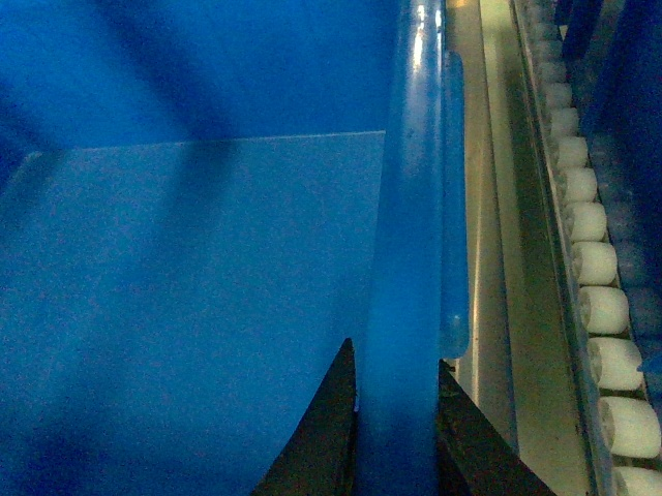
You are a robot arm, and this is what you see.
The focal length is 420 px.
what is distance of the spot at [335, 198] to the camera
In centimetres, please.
Depth: 29.1 cm.
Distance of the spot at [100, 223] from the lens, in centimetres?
Estimated at 33.3 cm.
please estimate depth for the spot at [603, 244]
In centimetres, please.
Around 29.2 cm.
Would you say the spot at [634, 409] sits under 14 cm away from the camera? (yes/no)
no
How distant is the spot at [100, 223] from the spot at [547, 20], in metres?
Roughly 0.498 m in a straight line.
